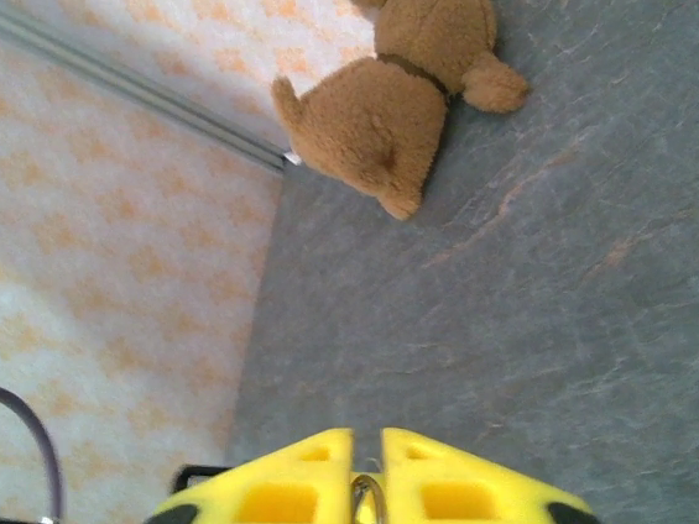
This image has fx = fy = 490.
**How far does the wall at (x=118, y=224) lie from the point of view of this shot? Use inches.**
28.4 inches

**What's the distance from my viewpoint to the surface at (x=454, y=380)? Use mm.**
391 millimeters

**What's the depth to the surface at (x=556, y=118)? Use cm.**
39.5 centimeters

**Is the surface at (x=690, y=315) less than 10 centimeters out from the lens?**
no

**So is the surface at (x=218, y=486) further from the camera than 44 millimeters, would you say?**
yes

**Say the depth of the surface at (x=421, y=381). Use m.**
0.420 meters

